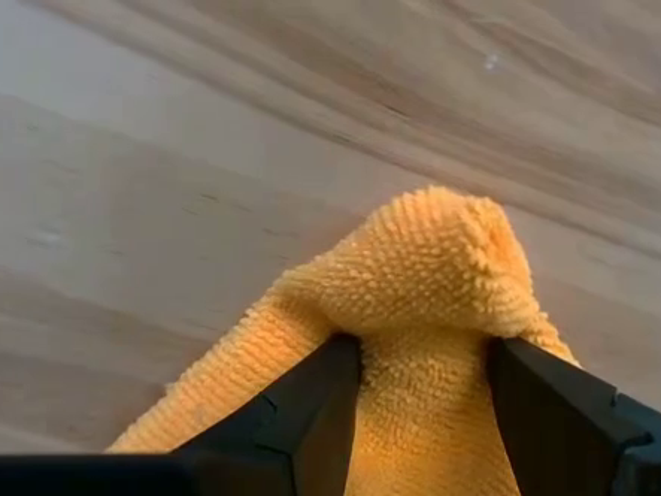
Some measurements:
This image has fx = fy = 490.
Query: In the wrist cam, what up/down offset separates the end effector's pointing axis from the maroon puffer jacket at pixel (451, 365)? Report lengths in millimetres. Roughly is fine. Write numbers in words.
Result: Maroon puffer jacket not found
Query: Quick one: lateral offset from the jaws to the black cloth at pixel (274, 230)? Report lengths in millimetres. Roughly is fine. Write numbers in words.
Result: Black cloth not visible
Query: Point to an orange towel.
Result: (411, 299)
